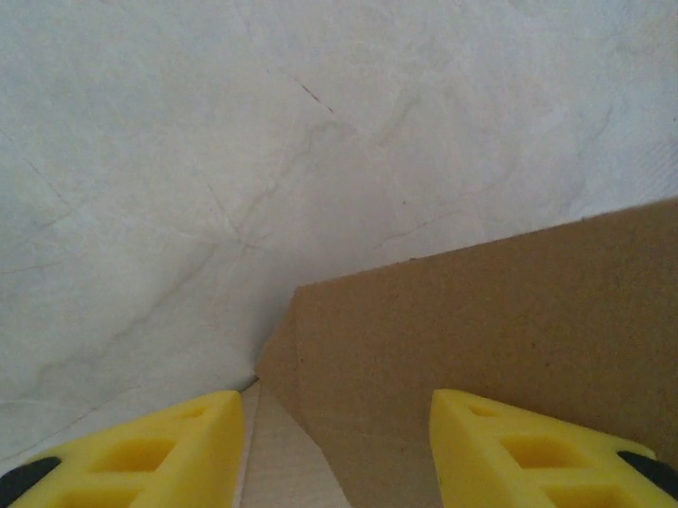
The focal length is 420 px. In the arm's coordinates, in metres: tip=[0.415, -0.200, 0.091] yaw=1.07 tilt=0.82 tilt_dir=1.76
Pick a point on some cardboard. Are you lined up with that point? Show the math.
Cardboard: at (549, 322)
Spot straight below the gripper: (209, 360)
Gap right in the image ≈ 0.020 m
Gap up in the image ≈ 0.022 m
Image right, in the arm's axes = (cos(yaw), sin(yaw)) = (cos(1.07), sin(1.07)) = (0.480, 0.877)
Image up, in the arm's axes = (-sin(yaw), cos(yaw)) = (-0.877, 0.480)
Move = gap right × image right + gap up × image up = 0.020 × (0.480, 0.877) + 0.022 × (-0.877, 0.480) = (-0.010, 0.028) m
Goal = tip + move = (0.415, -0.200) + (-0.010, 0.028) = (0.405, -0.172) m
Distance to move = √((-0.010)² + 0.028²) = 0.030 m
Lined up (within 0.02 m)? 0.030 ≥ 0.02, so no
